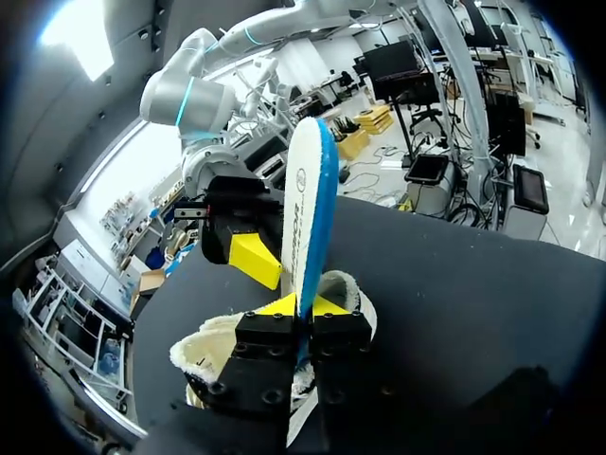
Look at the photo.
From this vantage point, how far off is pixel (424, 222)? Tell me briefly.
About 8.5 in.
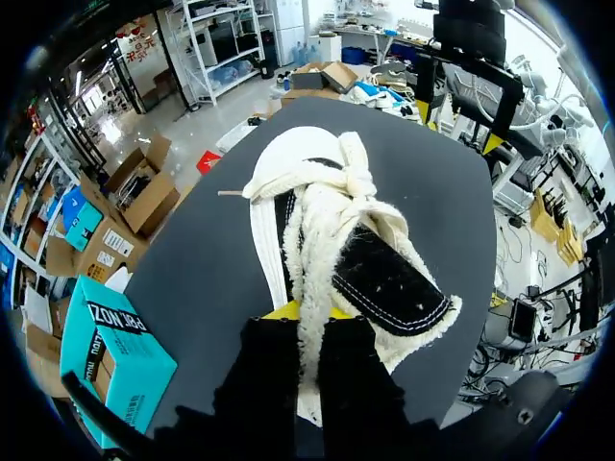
From this vantage point, how far off is pixel (469, 258)? Tell me briefly.
About 11.7 in.
